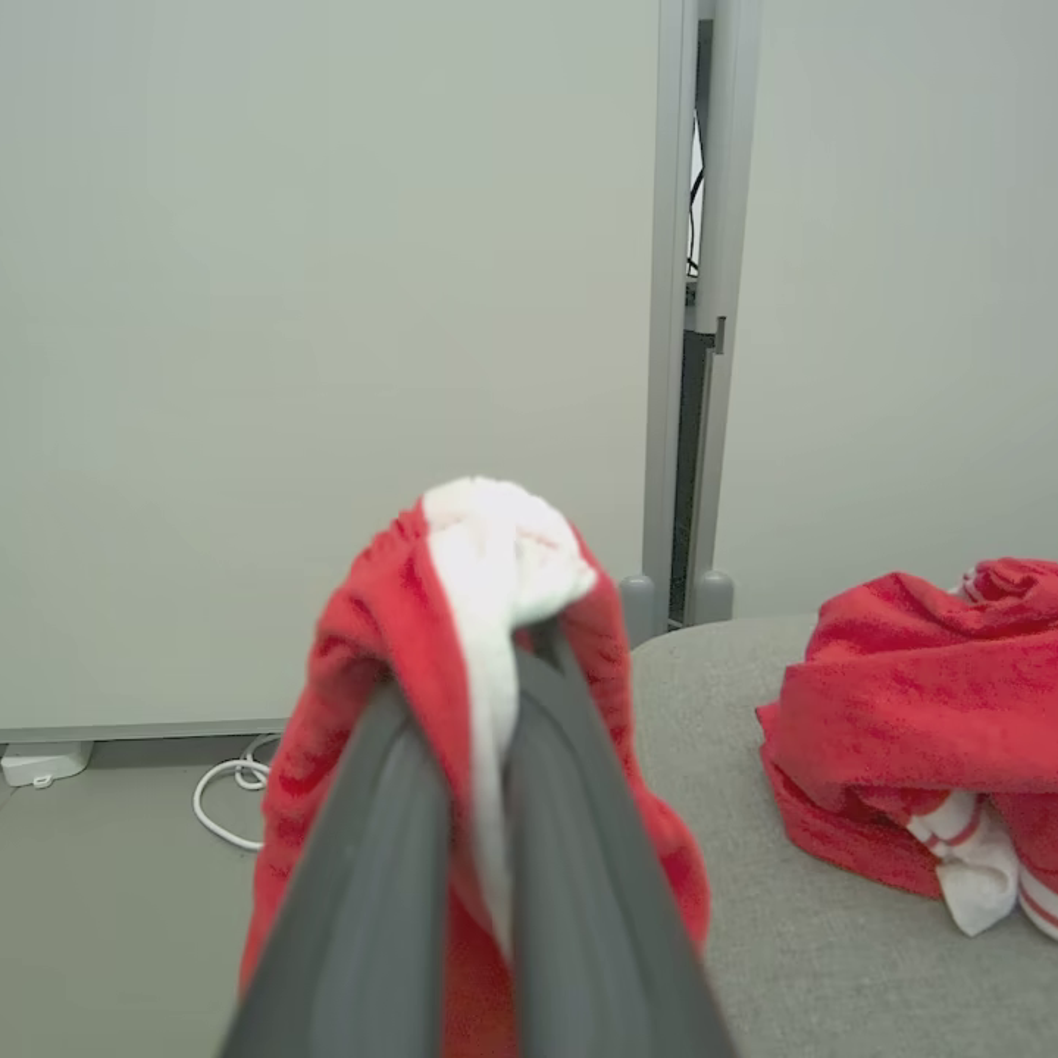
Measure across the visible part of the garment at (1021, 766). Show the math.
True span ≈ 12.4 cm
Endpoints: (1009, 911), (1039, 561)
Apparent span = √((1039 - 1009)² + (911 - 561)²) = 351 px
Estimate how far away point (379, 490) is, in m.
0.713
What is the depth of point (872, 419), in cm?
68.0
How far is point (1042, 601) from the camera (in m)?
0.248
